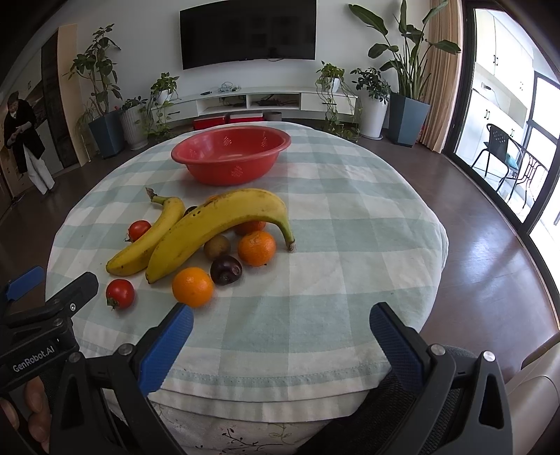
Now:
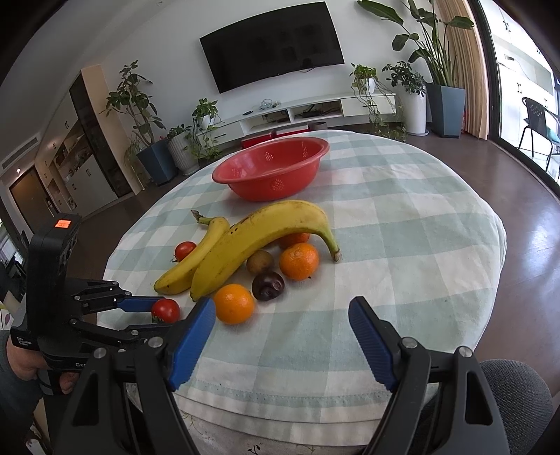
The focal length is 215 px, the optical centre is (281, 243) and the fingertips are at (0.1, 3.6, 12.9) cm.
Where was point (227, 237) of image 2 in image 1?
[188, 219]
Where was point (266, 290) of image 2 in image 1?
[225, 274]
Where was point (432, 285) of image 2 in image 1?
[379, 279]
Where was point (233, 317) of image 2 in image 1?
[194, 300]
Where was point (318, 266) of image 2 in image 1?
[274, 254]
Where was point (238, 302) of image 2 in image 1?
[198, 284]
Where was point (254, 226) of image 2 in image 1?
[217, 211]
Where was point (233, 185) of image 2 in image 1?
[191, 166]
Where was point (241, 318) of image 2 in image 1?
[201, 301]
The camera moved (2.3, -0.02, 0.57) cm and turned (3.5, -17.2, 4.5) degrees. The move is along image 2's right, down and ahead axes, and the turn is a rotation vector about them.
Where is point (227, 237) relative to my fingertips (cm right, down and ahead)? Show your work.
In image 1: (188, 219)
Lens distortion: too large to triangulate
Depth: about 19.9 cm
Right of the camera = (x - centre x) * depth / focal length = (227 - 281) * 19.9 / 215 = -5.0 cm
Down from the camera = (y - centre y) * depth / focal length = (237 - 243) * 19.9 / 215 = -0.6 cm
From the fingertips = (right, down, depth) - fingertips = (-5.0, -0.6, 19.9) - (0.1, 3.6, 12.9) = (-5.1, -4.2, 7.0) cm
Is that point where the fingertips would close? no
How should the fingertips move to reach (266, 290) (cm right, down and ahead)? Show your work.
In image 1: (225, 274)
Lens distortion: too large to triangulate
Depth: about 18.9 cm
Right of the camera = (x - centre x) * depth / focal length = (266 - 281) * 18.9 / 215 = -1.3 cm
Down from the camera = (y - centre y) * depth / focal length = (290 - 243) * 18.9 / 215 = 4.1 cm
From the fingertips = (right, down, depth) - fingertips = (-1.3, 4.1, 18.9) - (0.1, 3.6, 12.9) = (-1.4, 0.5, 6.0) cm
Is that point where the fingertips would close? no
